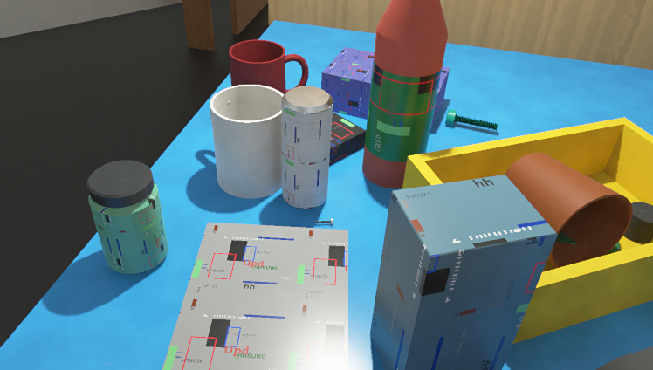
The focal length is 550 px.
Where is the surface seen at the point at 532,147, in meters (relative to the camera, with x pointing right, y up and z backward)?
(0.238, 0.044, -0.630)

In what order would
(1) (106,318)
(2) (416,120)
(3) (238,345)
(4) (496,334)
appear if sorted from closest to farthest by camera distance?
1. (4) (496,334)
2. (3) (238,345)
3. (1) (106,318)
4. (2) (416,120)

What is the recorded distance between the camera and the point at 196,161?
0.69m

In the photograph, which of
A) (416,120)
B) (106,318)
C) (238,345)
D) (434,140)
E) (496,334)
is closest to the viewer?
(496,334)

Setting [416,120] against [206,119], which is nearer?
[416,120]

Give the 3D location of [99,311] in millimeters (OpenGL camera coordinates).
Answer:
(-208, -116, -501)

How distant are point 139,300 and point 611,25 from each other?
880 mm

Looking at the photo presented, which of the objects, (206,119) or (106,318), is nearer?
(106,318)

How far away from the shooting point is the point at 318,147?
57.2 centimetres

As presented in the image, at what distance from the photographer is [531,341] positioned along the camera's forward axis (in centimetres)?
49.5

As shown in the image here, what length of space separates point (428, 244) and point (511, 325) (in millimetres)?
125

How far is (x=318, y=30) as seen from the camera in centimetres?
104.3

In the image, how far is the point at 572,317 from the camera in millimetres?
502

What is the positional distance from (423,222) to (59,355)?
32.9 centimetres

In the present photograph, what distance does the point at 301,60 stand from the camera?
768 millimetres

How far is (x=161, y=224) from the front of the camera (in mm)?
530

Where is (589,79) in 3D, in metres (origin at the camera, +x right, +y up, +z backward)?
(0.446, 0.178, -0.925)

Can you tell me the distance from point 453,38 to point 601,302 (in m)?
0.64

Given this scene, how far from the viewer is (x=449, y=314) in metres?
0.39

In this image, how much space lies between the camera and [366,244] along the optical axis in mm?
585

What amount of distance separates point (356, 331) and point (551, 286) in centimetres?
17.2

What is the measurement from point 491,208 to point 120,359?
0.33 meters

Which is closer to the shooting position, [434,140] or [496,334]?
[496,334]
